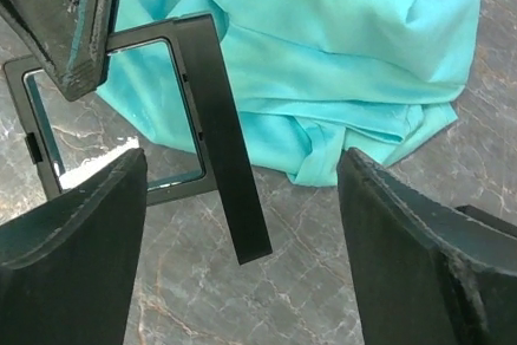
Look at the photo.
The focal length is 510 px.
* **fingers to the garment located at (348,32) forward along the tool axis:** 5 inches
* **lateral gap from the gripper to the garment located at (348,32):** Right by 2 inches
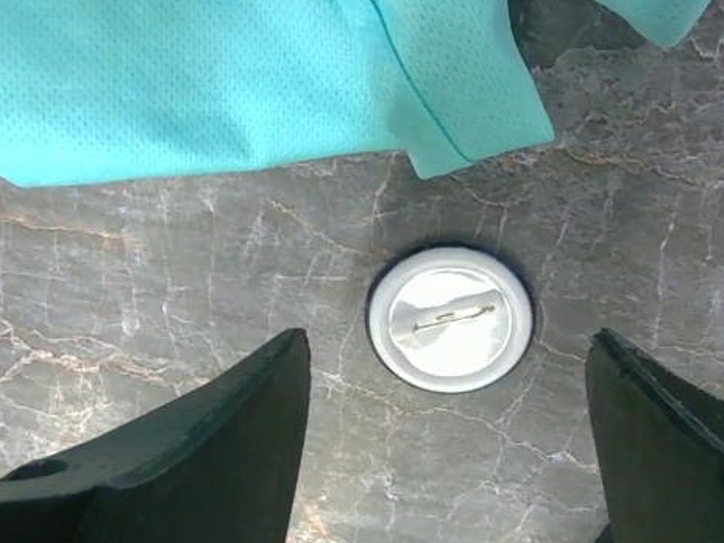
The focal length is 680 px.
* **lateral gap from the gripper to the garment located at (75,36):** Left by 3 inches
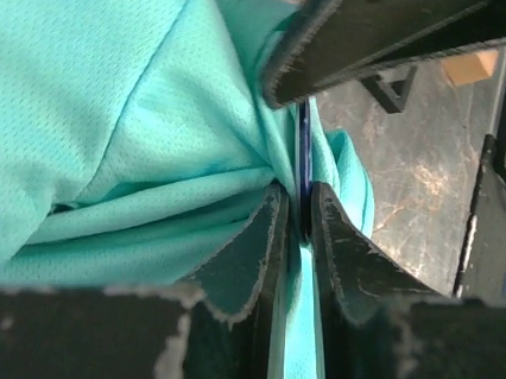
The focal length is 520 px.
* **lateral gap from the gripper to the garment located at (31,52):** Left by 2 inches
